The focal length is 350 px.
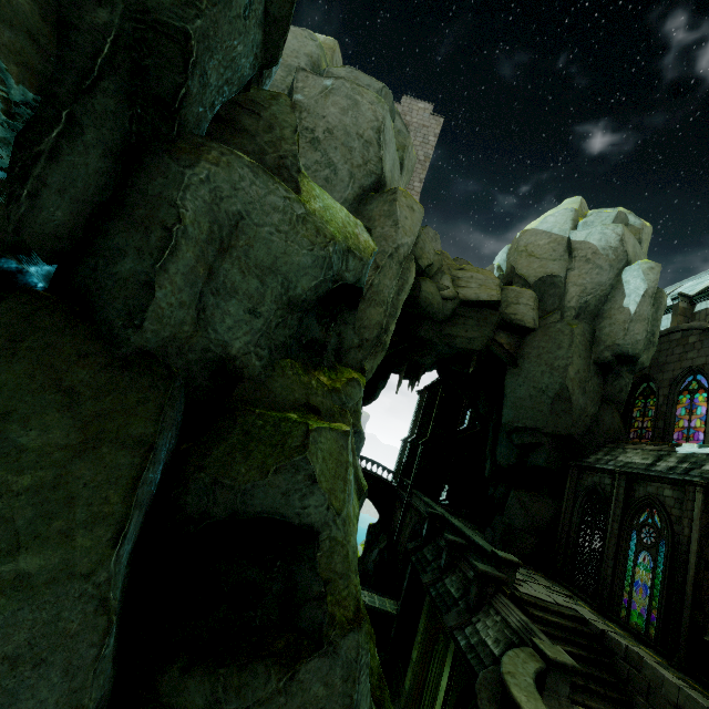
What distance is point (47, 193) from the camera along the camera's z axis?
3438 millimetres

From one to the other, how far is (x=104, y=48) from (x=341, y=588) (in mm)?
5979

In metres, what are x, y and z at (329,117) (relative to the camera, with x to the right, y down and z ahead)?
(-0.69, -6.58, 9.87)

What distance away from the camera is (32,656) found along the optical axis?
2586 mm

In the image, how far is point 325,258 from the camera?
17.5ft

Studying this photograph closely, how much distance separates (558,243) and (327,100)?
19.0 m

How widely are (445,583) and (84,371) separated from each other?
1856cm

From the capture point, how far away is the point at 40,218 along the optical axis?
11.5ft

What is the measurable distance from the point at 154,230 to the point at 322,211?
2.78 m

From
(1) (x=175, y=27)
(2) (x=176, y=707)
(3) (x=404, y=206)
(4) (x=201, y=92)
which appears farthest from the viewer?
(3) (x=404, y=206)

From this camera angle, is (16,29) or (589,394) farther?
(589,394)

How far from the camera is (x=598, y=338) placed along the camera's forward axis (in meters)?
19.3

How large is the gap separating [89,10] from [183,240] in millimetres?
2145

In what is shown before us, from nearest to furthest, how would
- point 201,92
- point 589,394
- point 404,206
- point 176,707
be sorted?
1. point 176,707
2. point 201,92
3. point 404,206
4. point 589,394

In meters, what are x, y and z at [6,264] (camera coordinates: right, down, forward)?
(-3.38, -0.88, 3.44)

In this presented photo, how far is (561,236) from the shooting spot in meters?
23.0

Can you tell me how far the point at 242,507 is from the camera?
3656 millimetres

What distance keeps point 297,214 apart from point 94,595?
485 cm

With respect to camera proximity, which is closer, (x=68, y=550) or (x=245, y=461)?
(x=68, y=550)

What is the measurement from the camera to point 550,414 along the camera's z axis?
18953 mm

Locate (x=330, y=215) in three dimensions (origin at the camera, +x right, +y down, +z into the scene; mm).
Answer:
(-404, -2358, 6012)

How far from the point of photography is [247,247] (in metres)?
4.71

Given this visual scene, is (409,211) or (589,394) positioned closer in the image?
(409,211)
